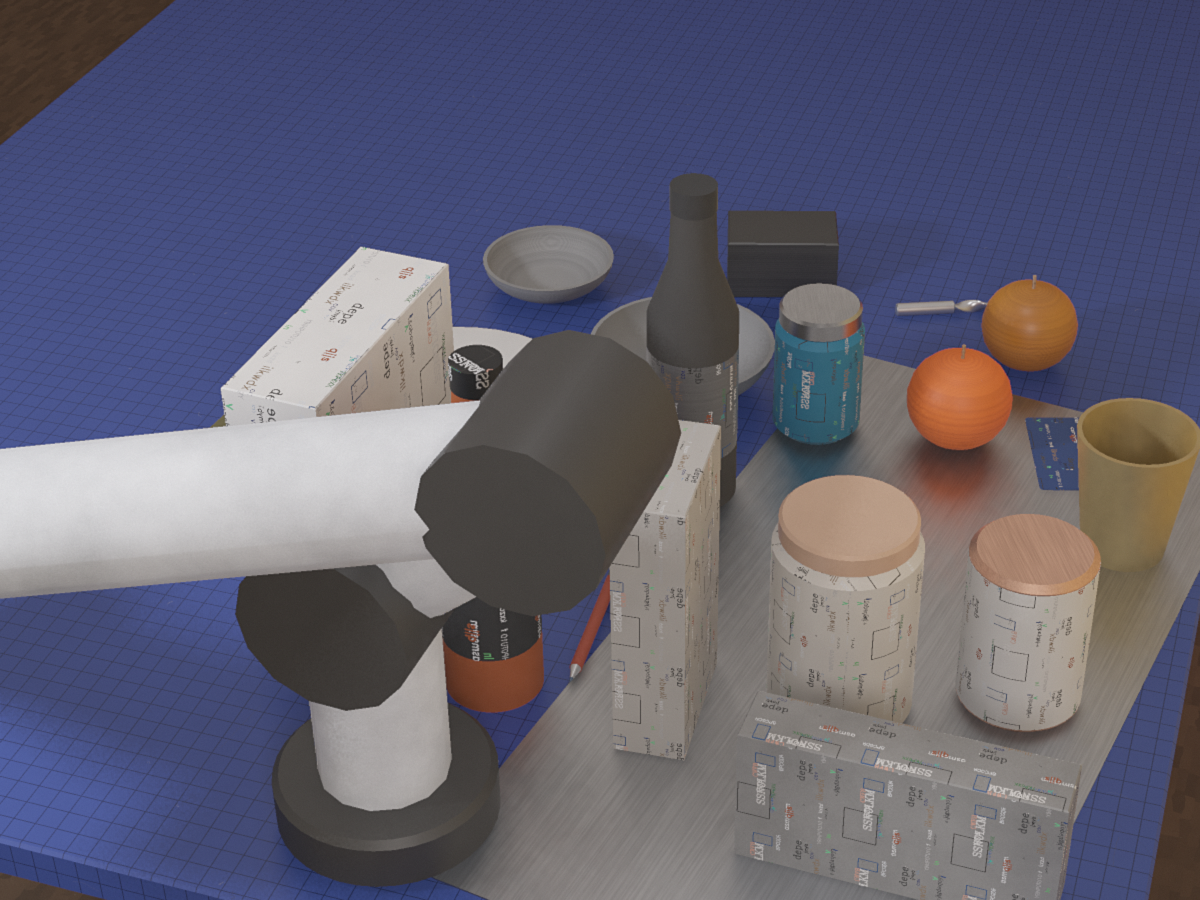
Measure longest side of the jar at <818, 364>. Use cm.
11 cm
the jar at <818, 364> how wide
Use cm.
6 cm
Which object lies further away from the lens, the drill bit at <938, 307> or the box at <668, 604>?
The drill bit
depth of the jar at <818, 364>
Use cm.
147 cm
